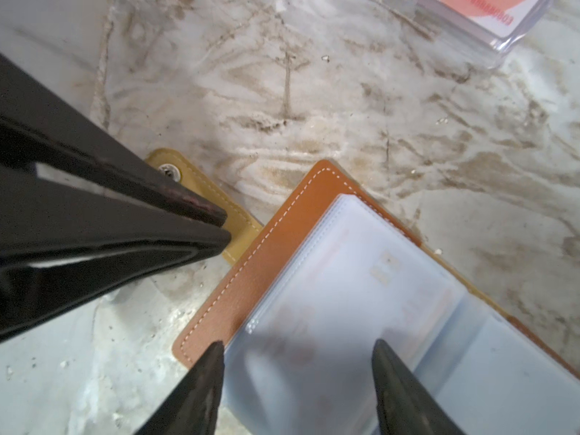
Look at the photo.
Given the gripper's current pointing direction, how far ahead of the fingertips is the card seen at (383, 263)? -> 0.019 m
What would it take, sideways and vertically, for the arm to point at the card seen at (383, 263)? -> right by 0.037 m / up by 0.025 m
